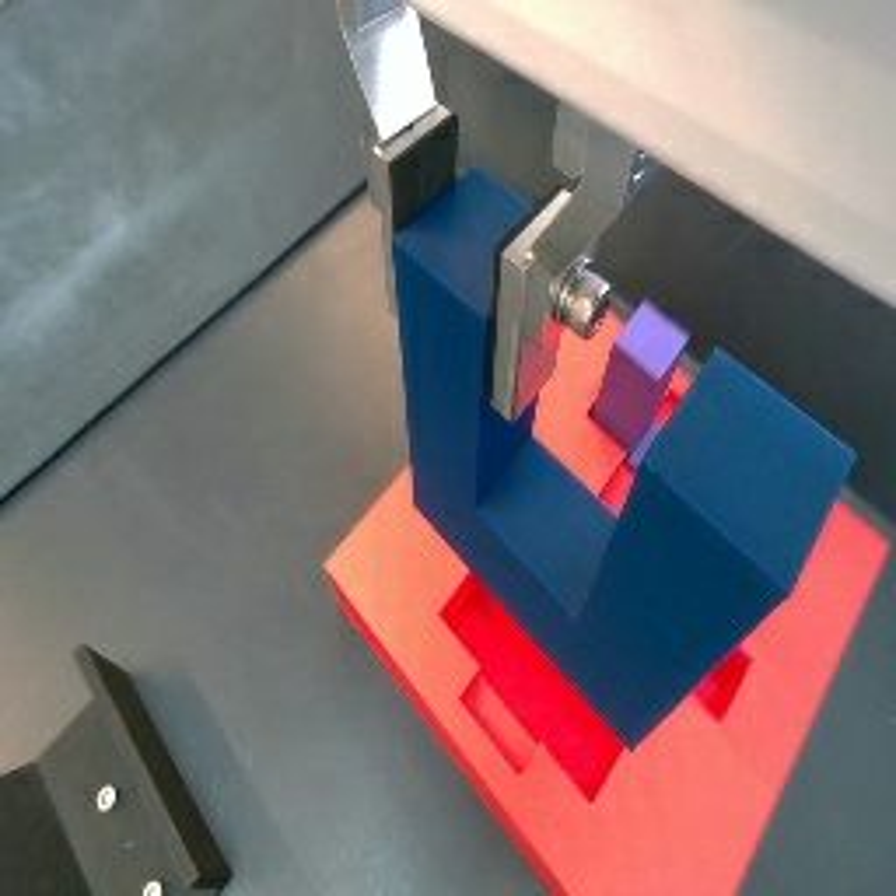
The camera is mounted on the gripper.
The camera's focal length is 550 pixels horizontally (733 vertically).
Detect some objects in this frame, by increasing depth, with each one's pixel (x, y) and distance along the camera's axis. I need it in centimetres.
red board: [687, 810], 25.8 cm
purple block: [645, 355], 29.6 cm
black metal bracket: [106, 810], 30.7 cm

